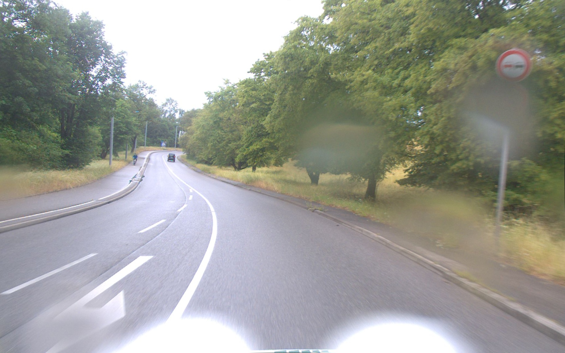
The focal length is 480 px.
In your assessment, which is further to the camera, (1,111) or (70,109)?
(70,109)

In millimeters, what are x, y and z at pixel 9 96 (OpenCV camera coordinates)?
(-18771, -4943, 32156)

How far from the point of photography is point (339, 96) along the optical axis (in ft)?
75.4

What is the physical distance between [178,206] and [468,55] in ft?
42.1

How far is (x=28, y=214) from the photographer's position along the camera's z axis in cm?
1452

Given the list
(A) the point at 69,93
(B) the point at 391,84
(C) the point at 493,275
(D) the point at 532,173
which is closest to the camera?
(C) the point at 493,275

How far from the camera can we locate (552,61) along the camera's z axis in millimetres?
10988

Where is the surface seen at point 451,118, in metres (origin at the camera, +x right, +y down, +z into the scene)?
(4.50, -1.43, 12.96)

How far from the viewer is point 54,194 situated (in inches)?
864

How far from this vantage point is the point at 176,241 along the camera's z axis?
34.4ft

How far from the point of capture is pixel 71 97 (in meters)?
38.0

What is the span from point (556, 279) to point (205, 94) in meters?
67.3

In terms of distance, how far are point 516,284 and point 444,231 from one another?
185 inches

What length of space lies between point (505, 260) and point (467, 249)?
125cm

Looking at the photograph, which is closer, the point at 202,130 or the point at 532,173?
the point at 532,173

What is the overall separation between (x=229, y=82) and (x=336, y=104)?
175 ft

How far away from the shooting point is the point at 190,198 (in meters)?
24.5

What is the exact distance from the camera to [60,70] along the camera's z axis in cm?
3466

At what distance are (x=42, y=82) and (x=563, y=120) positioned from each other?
1453 inches

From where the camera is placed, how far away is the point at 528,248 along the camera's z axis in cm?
771

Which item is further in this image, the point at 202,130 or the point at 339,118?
the point at 202,130

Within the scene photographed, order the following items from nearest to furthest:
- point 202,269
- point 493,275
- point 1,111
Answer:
point 493,275
point 202,269
point 1,111

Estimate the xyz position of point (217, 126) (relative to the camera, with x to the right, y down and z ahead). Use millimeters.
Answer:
(-10053, -6580, 68840)
